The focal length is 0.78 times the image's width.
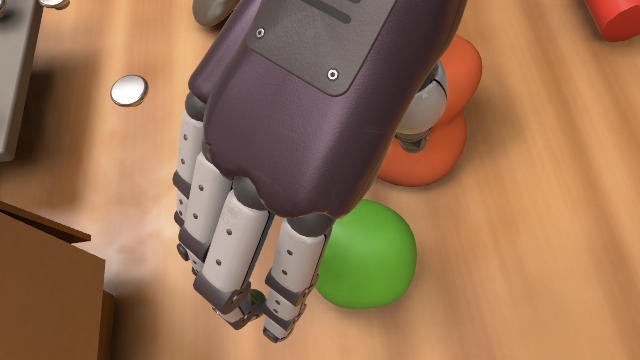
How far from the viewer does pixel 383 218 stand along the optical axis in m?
0.224

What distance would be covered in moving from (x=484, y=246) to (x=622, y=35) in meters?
0.168

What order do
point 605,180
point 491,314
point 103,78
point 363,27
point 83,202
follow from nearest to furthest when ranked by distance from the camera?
point 363,27 < point 491,314 < point 605,180 < point 83,202 < point 103,78

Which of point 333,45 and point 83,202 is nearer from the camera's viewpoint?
point 333,45

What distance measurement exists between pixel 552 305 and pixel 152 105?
26.0 centimetres

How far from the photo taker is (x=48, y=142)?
31.7 centimetres

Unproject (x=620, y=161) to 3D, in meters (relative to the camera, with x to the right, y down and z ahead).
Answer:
(0.167, -0.010, 0.279)

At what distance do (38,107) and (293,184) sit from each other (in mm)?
273

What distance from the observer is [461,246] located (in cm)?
26.4

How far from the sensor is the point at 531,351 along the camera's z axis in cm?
23.8

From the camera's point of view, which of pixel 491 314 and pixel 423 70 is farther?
pixel 491 314

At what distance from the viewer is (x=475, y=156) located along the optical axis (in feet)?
0.943

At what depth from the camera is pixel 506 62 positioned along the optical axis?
316mm

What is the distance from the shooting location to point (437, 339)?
24.4 cm

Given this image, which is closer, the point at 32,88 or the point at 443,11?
the point at 443,11

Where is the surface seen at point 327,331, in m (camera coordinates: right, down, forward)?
(0.004, 0.076, 0.250)

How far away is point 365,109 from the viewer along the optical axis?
0.125 m

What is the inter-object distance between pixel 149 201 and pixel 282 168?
18.5cm

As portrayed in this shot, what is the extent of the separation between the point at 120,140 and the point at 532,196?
24.6cm

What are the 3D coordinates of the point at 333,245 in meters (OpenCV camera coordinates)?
(0.006, 0.029, 0.220)

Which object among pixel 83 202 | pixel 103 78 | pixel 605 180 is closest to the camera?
pixel 605 180

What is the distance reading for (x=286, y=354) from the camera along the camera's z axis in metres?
0.246
